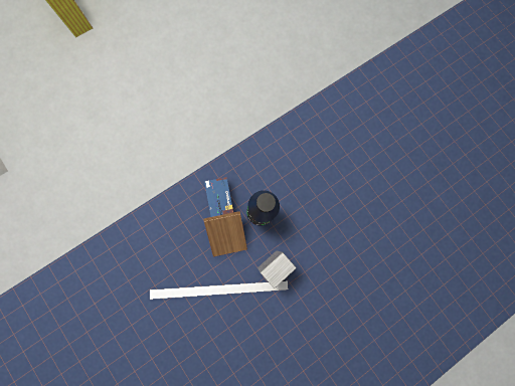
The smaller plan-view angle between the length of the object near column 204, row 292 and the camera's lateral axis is 3 degrees.
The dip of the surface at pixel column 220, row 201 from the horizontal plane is 0 degrees.
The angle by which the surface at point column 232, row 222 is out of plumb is 54 degrees.
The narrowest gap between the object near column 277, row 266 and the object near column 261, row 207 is 2.3 inches.
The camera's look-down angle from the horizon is 80 degrees.
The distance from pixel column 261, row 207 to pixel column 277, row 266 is 4.8 inches.
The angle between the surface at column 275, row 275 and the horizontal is 0 degrees.
